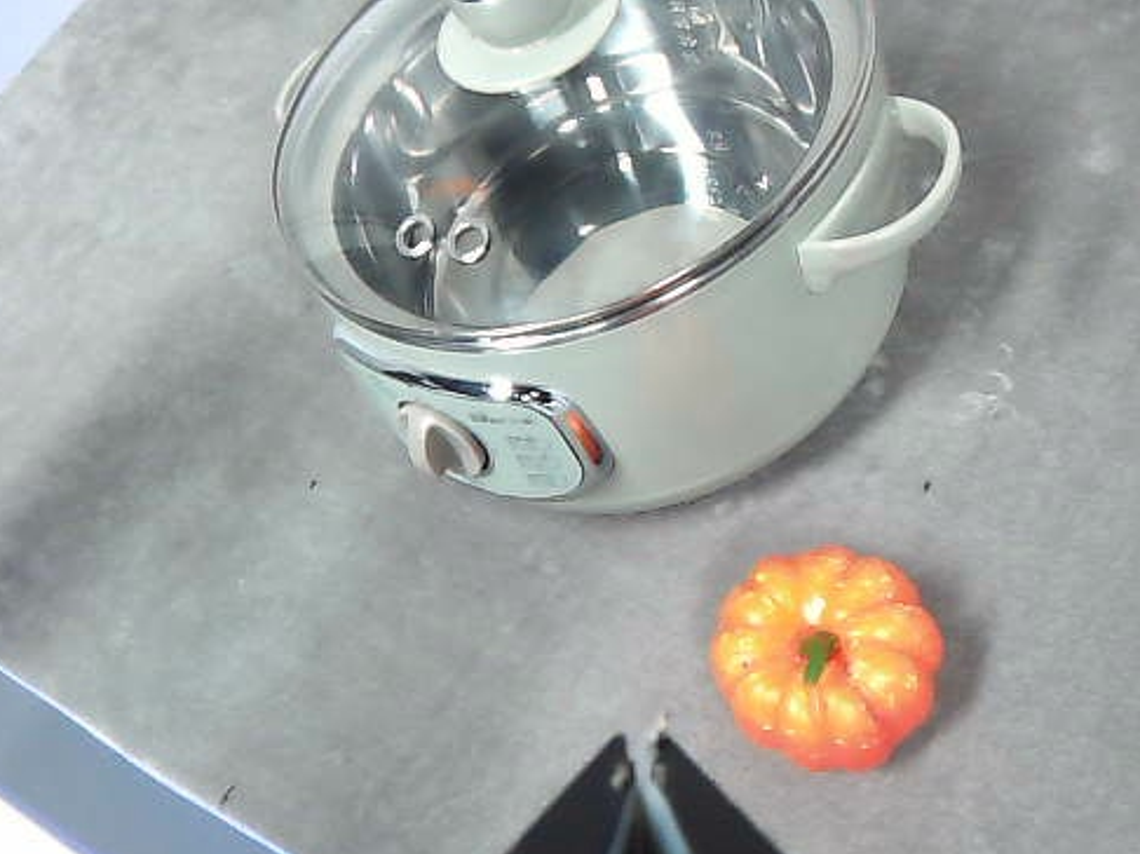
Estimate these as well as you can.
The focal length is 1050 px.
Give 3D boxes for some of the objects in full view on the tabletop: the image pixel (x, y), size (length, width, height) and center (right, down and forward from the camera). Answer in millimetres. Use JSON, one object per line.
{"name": "orange pumpkin", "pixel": [826, 658], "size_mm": [75, 73, 54], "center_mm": [95, 90, 372]}

